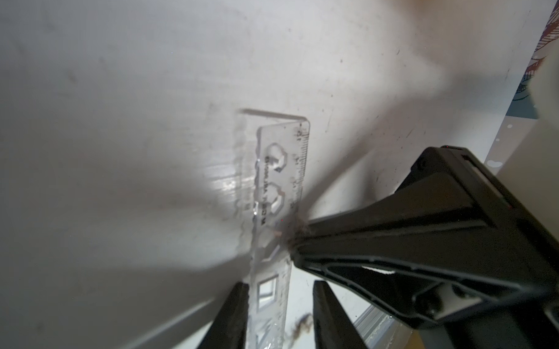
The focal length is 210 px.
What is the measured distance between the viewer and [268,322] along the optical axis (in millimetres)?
112

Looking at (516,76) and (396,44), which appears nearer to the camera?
(396,44)

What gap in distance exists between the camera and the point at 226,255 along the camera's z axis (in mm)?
83

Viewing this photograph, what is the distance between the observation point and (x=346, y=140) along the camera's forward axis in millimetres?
104

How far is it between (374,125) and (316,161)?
44 millimetres

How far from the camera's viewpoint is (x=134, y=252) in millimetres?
61

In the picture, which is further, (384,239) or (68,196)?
(384,239)

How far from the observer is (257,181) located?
8.0 centimetres

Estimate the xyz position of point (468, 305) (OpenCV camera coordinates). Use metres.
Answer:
(0.080, 0.051, 0.087)

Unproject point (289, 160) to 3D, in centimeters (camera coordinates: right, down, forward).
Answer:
(0.4, -0.6, 8.4)

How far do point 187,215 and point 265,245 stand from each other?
1.55 inches

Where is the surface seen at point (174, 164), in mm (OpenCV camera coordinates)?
(-30, -3, 59)

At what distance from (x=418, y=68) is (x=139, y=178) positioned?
0.500ft

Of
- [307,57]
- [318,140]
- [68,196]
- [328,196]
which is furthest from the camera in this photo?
[328,196]

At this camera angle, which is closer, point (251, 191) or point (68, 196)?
point (68, 196)

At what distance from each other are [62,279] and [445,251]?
0.405 feet

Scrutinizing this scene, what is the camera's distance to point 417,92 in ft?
0.441

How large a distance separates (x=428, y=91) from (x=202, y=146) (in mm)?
161

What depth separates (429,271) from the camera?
0.085 metres

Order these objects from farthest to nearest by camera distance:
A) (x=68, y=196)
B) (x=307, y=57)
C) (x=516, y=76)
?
(x=516, y=76) → (x=307, y=57) → (x=68, y=196)

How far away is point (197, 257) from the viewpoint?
75 millimetres

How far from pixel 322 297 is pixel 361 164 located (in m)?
0.072

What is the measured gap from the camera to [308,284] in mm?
134
